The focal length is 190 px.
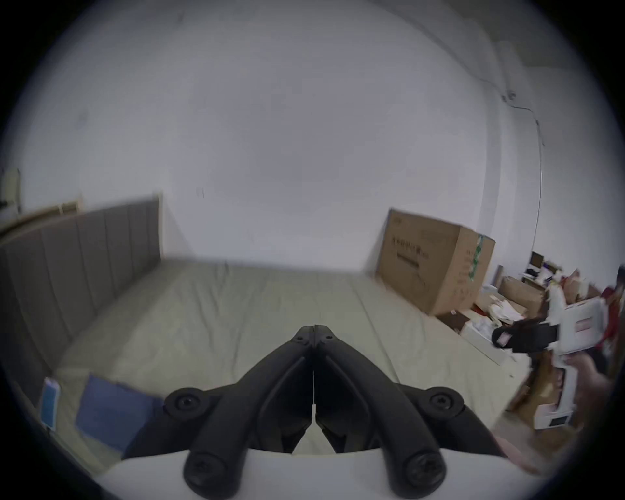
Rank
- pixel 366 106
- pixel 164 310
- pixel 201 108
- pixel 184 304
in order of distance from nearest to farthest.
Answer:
pixel 164 310 < pixel 184 304 < pixel 201 108 < pixel 366 106

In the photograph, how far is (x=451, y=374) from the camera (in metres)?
0.439

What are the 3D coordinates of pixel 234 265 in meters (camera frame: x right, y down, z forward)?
(-0.459, 0.088, 1.019)

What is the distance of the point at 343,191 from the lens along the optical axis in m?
1.129

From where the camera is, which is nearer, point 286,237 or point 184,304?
point 184,304

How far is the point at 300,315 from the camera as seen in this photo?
708 millimetres

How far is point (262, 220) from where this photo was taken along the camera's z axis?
1.062 meters

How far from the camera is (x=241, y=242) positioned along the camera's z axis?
106.8cm

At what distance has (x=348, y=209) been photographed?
117.2cm

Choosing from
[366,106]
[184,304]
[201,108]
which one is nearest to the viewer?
[184,304]

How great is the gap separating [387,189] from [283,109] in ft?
2.814

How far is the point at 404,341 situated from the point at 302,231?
824mm

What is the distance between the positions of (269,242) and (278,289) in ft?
1.153

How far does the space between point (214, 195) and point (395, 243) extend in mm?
1206

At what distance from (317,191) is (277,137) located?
1.336 ft

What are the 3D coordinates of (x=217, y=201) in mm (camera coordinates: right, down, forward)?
(-554, -289, 961)

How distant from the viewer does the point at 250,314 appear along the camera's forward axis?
63.9 centimetres

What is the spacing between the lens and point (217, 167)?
0.902 metres

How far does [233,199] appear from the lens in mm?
984

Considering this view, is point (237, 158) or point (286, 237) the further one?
point (286, 237)

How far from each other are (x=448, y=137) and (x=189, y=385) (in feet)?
7.108

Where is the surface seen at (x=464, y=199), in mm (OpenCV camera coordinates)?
(1480, -504, 1376)

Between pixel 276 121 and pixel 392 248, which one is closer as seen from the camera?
pixel 276 121
